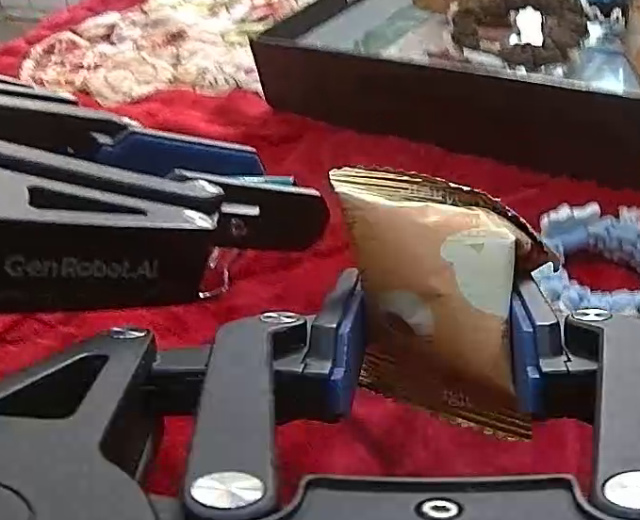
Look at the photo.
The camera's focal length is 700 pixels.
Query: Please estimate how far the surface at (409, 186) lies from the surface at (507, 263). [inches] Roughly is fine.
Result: about 1 inch
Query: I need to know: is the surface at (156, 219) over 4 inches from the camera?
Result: yes
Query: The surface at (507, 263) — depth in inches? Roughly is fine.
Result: about 5 inches
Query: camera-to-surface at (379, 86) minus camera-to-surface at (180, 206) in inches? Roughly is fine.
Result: about 6 inches
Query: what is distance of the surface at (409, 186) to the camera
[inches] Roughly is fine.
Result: about 5 inches
